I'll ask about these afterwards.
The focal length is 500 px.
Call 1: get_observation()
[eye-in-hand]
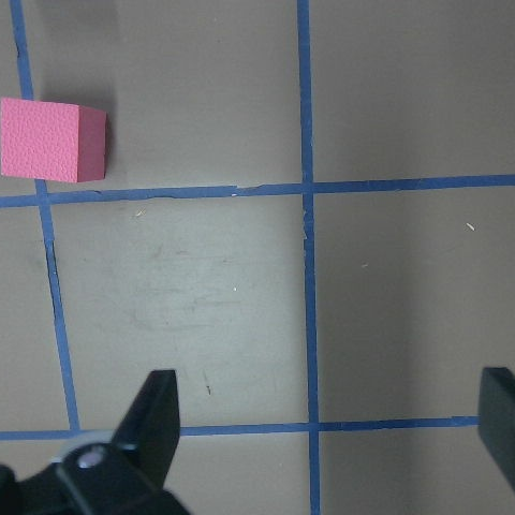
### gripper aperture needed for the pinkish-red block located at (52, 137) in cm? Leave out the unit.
8.2

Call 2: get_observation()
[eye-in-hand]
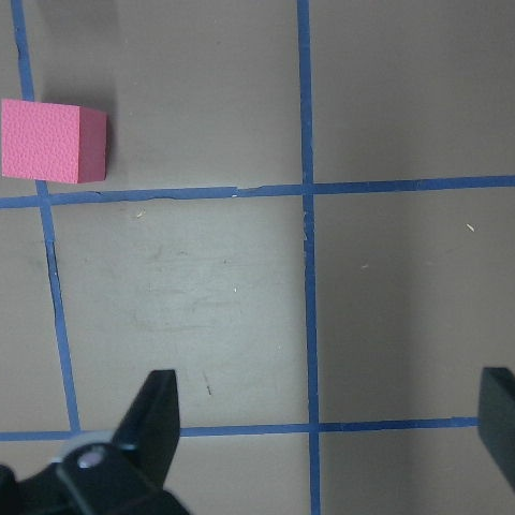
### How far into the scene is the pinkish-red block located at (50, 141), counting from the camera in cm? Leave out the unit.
38.4

